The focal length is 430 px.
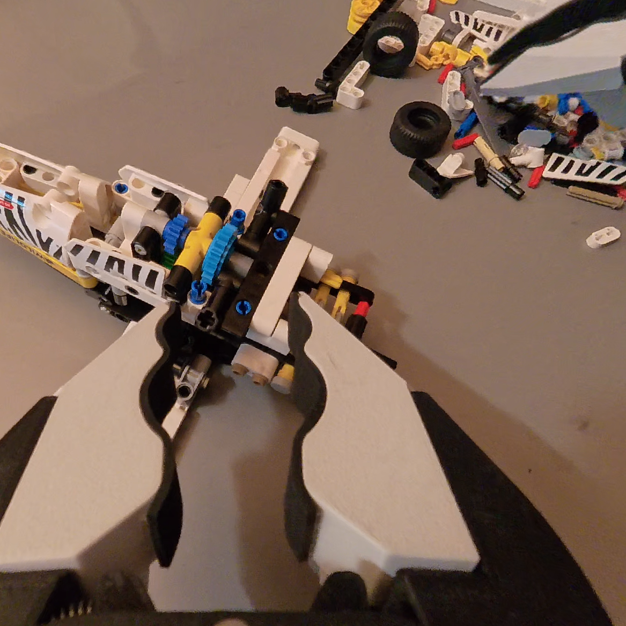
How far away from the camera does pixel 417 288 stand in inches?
8.69

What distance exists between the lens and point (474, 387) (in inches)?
7.87

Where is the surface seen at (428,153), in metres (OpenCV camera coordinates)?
(0.058, -0.084, 0.261)

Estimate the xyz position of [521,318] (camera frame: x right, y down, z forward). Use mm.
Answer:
(92, 6, 221)

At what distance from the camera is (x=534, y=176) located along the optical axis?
262 mm

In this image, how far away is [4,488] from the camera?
62 mm

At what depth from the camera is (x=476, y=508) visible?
0.074 metres

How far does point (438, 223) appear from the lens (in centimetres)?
24.2

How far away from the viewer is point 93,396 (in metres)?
0.086

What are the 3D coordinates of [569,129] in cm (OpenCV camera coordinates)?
(13.8, -9.9, 28.3)

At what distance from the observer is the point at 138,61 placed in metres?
0.272

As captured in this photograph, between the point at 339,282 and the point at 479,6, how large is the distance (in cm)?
27.4

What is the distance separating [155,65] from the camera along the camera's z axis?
27.3cm
